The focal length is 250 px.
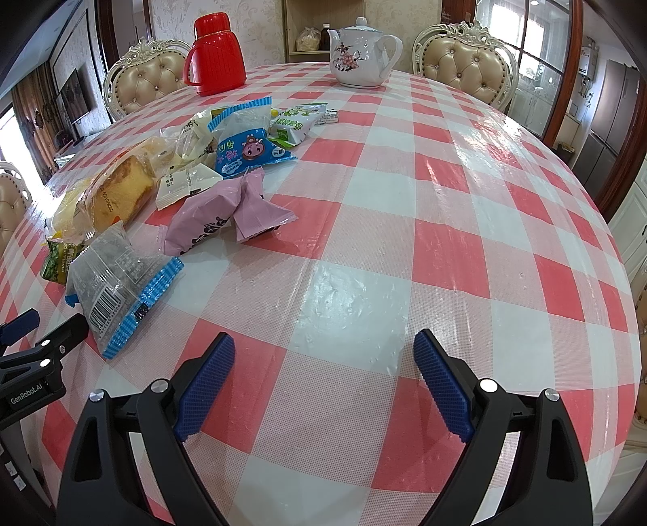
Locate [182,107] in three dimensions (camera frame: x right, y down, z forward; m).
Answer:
(-0.338, -0.383, 0.427)

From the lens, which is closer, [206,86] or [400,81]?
[206,86]

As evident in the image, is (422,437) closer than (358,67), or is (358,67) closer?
(422,437)

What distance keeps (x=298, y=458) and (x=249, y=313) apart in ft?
0.260

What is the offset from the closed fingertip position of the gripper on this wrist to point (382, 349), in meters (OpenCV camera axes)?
(0.028, 0.004, -0.012)

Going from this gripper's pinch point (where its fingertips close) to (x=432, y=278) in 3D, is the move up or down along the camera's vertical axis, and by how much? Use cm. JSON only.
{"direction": "up", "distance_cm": 3.1}

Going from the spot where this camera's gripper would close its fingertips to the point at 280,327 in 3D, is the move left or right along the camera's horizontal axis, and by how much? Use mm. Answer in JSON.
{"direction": "left", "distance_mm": 24}

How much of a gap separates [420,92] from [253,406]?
2.031 ft

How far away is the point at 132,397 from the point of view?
0.061 m

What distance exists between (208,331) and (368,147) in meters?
0.229

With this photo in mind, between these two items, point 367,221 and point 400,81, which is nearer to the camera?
point 367,221

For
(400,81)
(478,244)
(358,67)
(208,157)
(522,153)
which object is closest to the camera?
(478,244)

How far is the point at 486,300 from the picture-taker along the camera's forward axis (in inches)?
5.16

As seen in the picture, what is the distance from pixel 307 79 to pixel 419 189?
1.672ft

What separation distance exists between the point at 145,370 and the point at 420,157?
0.296 meters

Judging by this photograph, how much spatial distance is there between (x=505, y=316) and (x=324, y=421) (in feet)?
0.402

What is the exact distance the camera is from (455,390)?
0.069 metres

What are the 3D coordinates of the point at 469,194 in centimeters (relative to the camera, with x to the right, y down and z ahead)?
(13.4, -7.0, 19.6)

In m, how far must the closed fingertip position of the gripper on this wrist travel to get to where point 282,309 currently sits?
0.028

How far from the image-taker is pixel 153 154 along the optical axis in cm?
18.6

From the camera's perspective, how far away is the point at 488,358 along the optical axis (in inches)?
4.31

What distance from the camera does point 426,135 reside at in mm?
269

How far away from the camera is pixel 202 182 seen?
18.4 centimetres

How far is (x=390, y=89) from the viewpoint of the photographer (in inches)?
16.74

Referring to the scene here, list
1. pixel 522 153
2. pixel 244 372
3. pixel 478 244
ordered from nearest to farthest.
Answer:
pixel 244 372
pixel 478 244
pixel 522 153

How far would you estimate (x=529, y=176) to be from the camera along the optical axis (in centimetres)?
23.3

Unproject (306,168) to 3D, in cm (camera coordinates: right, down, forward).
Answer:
(-1.6, -9.2, 21.4)
